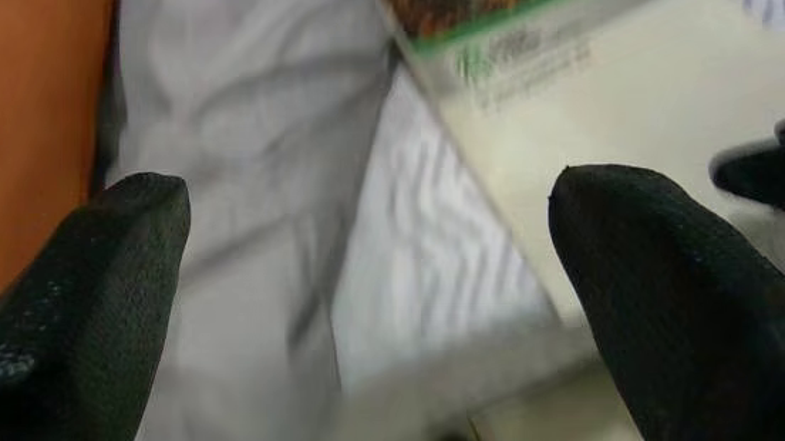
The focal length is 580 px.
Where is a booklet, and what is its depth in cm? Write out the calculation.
Location: (559, 44)
Edge pixels: (454, 142), (732, 3)
Span in the image = sqrt((732 - 454)^2 + (142 - 3)^2) = 311 px
Physical span: about 20.2 cm
Distance from the camera = focal length * physical span / span in the image = 580 * 20.2 / 311 = 37.7 cm
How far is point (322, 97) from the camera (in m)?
0.32
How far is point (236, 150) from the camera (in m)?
0.31
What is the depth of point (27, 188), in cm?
27.0
